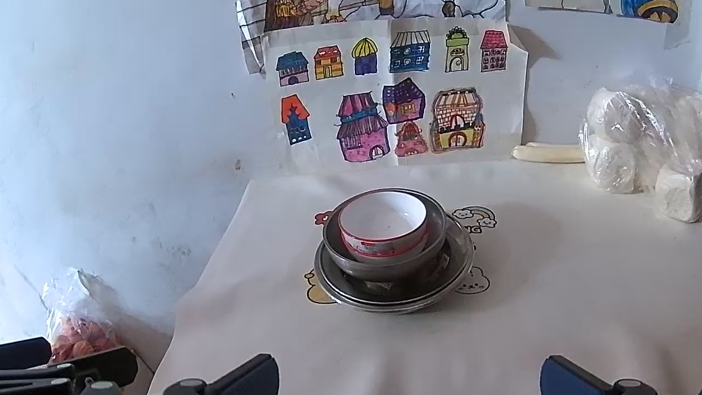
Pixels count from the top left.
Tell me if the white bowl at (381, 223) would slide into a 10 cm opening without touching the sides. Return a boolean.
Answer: true
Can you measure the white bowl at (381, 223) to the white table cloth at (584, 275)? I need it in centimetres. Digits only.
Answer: 22.1
